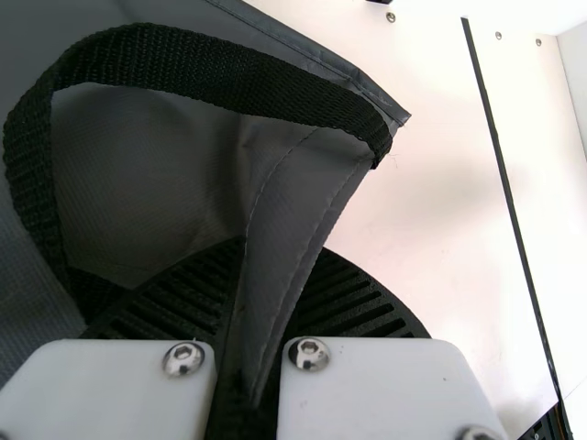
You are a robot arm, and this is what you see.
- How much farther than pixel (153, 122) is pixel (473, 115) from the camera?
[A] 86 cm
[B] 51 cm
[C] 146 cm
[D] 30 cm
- D
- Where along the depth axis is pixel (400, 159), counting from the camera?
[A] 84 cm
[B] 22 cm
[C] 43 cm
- C
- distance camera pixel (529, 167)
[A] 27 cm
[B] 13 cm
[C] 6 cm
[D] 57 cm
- D
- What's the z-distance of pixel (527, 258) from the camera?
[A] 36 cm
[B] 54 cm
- B
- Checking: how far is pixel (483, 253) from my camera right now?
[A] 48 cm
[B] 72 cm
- A
